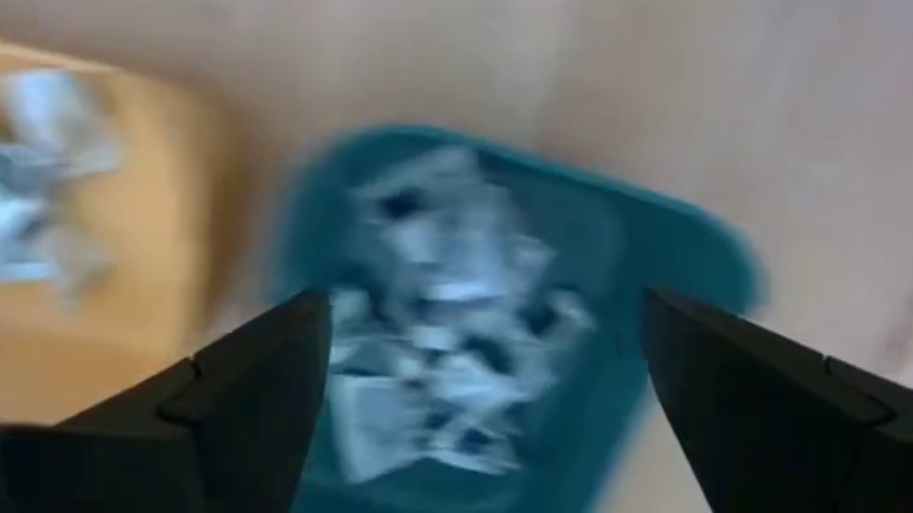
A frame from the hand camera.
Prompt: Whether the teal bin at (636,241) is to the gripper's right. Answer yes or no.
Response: Yes

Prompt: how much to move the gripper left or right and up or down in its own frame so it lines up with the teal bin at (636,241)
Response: Right 0.072 m; down 0.035 m

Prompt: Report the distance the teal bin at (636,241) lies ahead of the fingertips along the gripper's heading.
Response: About 0.111 m

